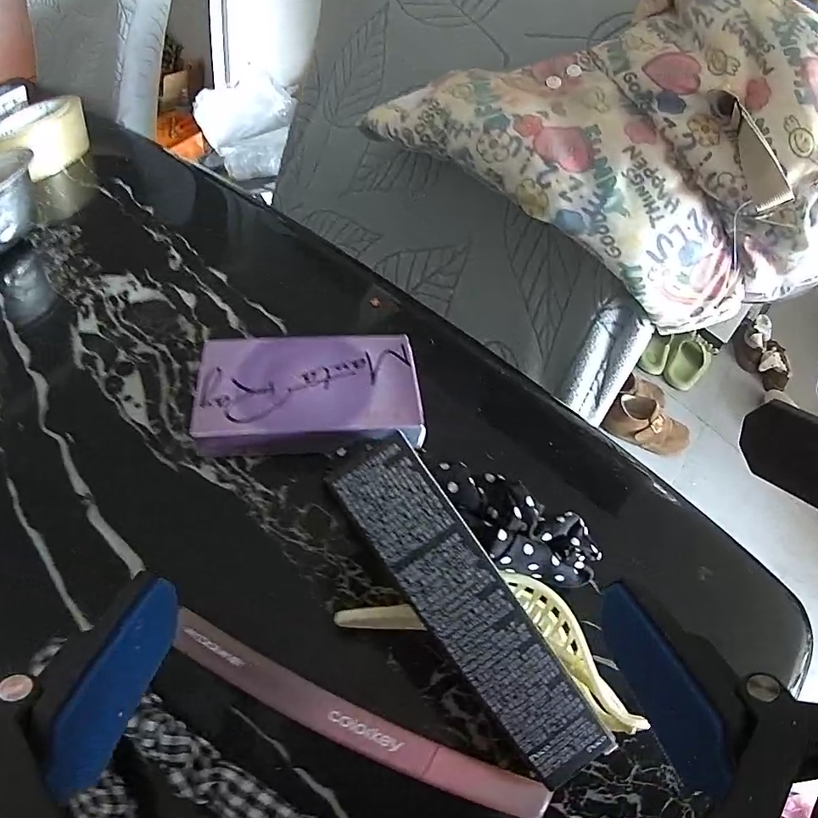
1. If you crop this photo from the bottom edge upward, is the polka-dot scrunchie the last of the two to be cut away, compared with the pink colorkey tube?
yes
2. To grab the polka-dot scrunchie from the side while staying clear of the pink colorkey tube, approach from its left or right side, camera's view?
right
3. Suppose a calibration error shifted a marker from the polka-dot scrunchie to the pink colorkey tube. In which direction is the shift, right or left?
left
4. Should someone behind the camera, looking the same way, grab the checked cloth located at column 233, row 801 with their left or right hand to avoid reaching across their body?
left
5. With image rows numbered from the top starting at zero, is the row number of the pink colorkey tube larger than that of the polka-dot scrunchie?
yes
